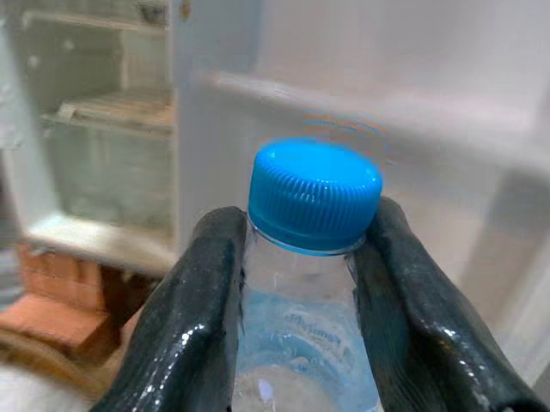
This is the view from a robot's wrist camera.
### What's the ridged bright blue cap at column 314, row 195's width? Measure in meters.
0.028 m.

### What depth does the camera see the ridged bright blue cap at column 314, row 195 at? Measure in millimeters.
68 mm.

